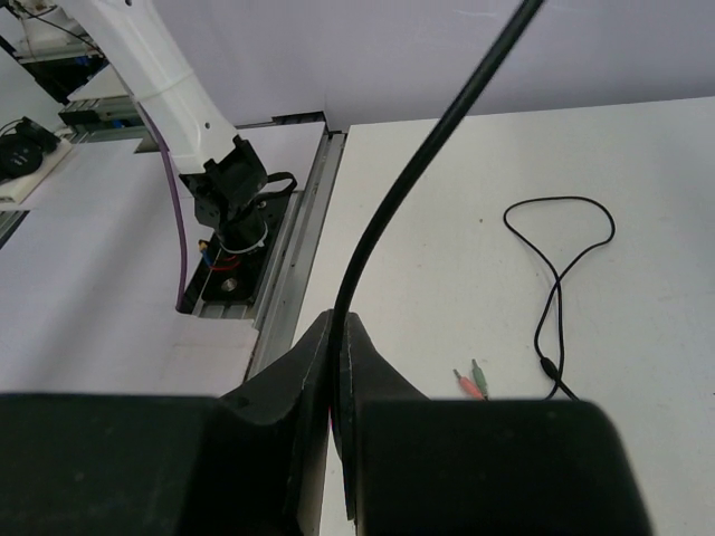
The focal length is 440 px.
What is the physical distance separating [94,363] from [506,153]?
0.608m

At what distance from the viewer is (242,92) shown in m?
0.767

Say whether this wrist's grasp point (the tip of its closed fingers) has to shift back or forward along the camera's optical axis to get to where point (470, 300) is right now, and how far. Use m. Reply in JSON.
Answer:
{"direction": "forward", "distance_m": 0.326}

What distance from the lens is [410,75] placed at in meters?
0.706

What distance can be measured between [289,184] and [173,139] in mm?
229

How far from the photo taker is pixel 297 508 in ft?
0.202

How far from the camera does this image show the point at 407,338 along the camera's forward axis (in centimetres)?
45.9

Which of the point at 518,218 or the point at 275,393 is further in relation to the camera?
the point at 518,218

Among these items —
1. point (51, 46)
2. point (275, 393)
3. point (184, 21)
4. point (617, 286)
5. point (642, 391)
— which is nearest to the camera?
point (275, 393)

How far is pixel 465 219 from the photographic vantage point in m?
0.557

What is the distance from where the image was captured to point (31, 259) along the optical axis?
2.185 feet

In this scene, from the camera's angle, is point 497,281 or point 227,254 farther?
point 227,254

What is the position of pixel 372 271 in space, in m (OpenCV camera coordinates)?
(0.018, -0.003, 0.528)

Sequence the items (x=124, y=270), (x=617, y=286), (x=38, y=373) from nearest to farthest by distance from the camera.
(x=617, y=286), (x=38, y=373), (x=124, y=270)

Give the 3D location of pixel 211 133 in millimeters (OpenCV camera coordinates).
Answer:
(-152, -147, 452)

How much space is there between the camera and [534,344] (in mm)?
427

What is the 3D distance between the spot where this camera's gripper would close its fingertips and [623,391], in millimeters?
347

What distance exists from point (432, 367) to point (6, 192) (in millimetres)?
797

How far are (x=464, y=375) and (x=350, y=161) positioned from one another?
0.398m

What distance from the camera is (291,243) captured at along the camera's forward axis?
592 millimetres

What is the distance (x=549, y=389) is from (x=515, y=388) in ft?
0.096

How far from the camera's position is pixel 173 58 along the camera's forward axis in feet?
1.342

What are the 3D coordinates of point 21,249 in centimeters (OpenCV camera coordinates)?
(-53.5, -4.0, 68.8)

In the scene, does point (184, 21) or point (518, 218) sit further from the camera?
point (184, 21)

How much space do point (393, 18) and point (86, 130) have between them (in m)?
0.711

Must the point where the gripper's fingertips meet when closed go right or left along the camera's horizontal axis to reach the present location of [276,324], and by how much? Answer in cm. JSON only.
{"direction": "left", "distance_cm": 8.7}

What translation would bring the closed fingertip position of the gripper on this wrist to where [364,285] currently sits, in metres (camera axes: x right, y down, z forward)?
(0.014, -0.004, 0.366)
